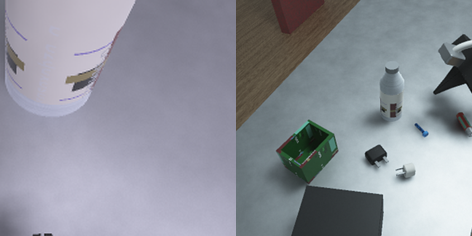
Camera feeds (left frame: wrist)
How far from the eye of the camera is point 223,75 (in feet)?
0.793

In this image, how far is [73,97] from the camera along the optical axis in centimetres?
17.0

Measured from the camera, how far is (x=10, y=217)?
0.150 metres

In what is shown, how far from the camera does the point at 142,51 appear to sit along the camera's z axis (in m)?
0.230

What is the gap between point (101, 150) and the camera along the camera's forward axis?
184mm
